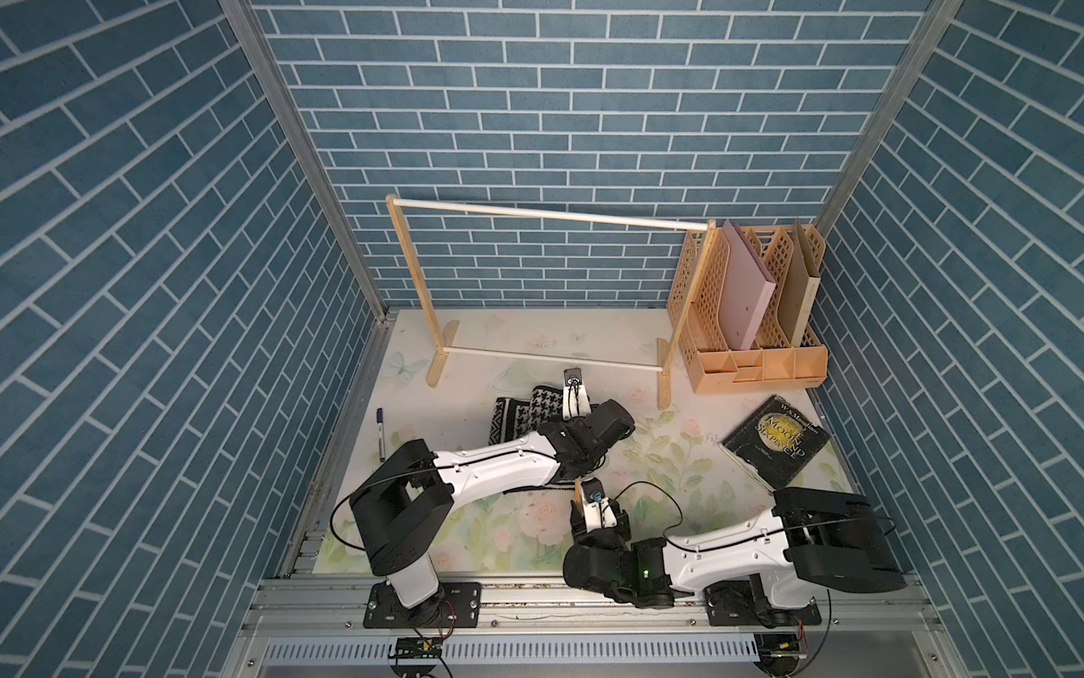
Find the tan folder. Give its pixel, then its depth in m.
(803, 279), 0.901 m
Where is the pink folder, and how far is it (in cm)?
(748, 286), 89.0 cm
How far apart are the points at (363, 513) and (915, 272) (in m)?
1.002
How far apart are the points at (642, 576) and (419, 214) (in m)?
0.916
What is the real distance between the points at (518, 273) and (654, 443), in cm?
58.6
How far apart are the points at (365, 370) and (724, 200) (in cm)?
103.4
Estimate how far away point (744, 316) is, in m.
0.963
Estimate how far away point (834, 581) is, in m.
0.423
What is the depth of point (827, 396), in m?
1.050
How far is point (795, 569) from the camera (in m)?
0.443
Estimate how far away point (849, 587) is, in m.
0.438
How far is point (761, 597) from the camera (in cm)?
64.5
